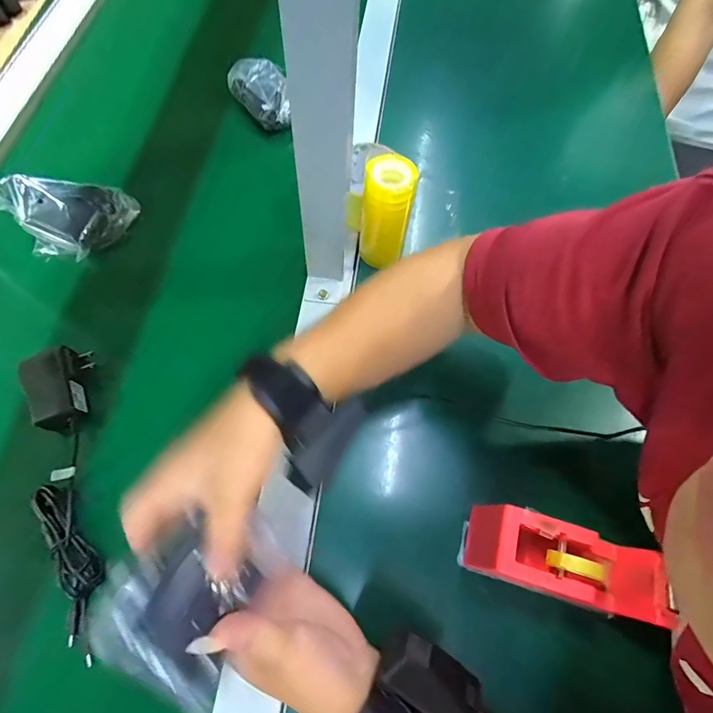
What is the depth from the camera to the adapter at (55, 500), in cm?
35.1
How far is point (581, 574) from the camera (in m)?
0.292
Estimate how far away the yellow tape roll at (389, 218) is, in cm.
41.4
